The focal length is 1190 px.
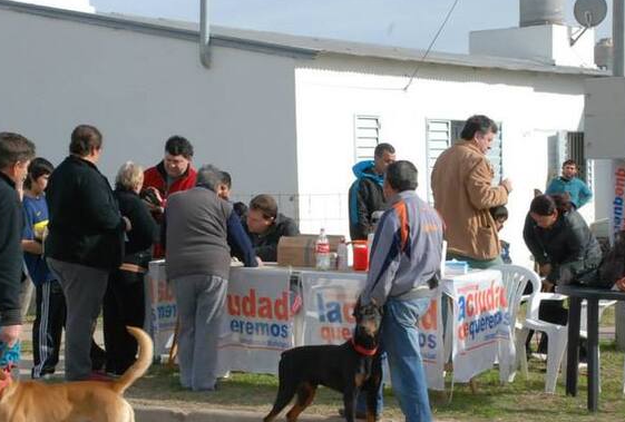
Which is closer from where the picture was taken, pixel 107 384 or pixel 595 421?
pixel 107 384

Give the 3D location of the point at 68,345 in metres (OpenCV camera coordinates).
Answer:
(-1.85, 1.02, 8.93)

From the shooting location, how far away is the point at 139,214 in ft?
31.2

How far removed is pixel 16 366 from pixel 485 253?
4.04m

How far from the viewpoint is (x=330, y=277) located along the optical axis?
9.26m

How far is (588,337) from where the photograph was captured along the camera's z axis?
8.50m

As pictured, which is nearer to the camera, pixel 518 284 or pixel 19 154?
pixel 19 154

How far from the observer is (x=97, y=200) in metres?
8.72

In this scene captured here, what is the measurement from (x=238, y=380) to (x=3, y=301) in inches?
143

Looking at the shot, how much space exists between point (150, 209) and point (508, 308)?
3160 millimetres

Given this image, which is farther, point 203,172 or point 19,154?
point 203,172

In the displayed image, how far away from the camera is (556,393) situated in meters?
9.11

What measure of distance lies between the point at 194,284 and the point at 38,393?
8.92ft

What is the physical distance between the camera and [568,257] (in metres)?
10.4

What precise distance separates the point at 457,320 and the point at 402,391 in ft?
4.41

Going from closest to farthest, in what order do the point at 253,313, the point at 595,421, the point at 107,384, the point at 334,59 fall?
the point at 107,384, the point at 595,421, the point at 253,313, the point at 334,59

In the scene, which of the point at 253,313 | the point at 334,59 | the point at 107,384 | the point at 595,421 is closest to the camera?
the point at 107,384

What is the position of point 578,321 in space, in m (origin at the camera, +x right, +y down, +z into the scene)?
(1.99, 0.83, 8.93)

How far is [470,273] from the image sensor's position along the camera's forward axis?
909 centimetres

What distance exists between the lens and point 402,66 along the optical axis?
19.0 meters

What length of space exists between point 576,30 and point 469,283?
21361 mm

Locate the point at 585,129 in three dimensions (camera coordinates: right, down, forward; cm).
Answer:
(230, -68, 1006)

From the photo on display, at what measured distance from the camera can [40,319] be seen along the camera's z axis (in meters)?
9.98
